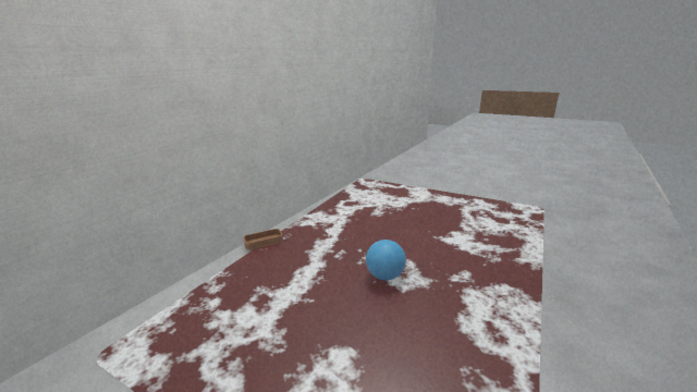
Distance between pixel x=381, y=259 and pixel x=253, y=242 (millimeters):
232 mm
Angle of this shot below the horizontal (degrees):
23 deg
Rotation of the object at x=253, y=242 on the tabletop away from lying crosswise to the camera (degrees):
25 deg
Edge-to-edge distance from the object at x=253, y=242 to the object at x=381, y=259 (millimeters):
171 mm
